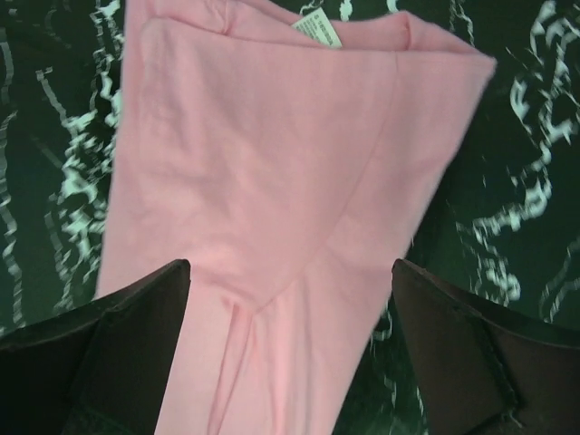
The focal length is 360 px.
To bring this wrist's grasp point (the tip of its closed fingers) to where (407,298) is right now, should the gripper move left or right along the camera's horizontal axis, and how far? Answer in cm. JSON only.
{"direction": "right", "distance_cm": 4.4}

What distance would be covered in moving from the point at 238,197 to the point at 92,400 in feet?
0.63

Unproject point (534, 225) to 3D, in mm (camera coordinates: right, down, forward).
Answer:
(180, 3, 263)

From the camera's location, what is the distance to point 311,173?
10.09 inches

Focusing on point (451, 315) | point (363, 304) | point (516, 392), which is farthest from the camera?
point (363, 304)

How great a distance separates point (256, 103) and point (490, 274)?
21.8 centimetres

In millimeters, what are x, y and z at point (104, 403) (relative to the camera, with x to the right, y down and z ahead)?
(-45, 43, 83)

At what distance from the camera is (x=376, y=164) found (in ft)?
0.84

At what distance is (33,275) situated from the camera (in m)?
0.29

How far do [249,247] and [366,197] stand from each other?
0.315 feet

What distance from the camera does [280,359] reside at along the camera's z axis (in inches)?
11.25

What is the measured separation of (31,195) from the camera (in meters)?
0.27

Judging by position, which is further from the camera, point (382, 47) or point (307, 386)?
point (307, 386)

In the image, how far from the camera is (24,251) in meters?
0.28

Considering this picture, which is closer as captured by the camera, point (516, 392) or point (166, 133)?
point (516, 392)

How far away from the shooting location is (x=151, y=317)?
0.11 m

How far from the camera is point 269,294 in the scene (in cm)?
27.6

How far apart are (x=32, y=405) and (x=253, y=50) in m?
0.23

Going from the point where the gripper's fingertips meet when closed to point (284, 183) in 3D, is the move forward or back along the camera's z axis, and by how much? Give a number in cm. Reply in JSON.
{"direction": "forward", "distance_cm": 10.9}

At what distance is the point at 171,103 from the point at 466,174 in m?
0.22

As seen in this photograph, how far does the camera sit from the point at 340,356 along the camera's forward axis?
284 millimetres

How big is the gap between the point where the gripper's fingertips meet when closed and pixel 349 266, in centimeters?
13.3

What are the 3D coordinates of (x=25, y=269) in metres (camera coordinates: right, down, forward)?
(-0.218, 0.039, 0.286)

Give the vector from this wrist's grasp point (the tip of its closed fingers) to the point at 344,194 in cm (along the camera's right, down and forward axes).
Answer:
(3.9, -3.9, 11.1)

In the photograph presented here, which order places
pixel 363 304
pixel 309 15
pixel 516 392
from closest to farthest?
pixel 516 392 < pixel 309 15 < pixel 363 304

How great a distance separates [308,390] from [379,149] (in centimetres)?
19.9

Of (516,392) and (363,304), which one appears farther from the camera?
(363,304)
